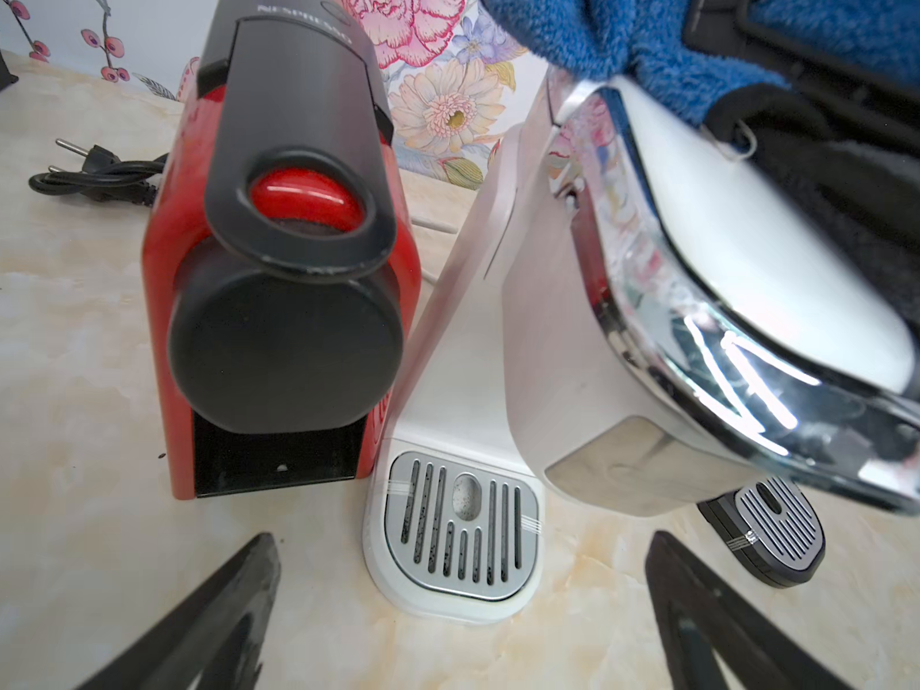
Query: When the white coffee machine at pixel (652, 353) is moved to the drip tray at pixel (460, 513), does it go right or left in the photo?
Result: Left
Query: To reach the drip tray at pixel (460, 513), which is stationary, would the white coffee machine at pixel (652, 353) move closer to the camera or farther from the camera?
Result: Farther
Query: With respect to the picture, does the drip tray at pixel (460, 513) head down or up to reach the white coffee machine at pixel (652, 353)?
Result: Up
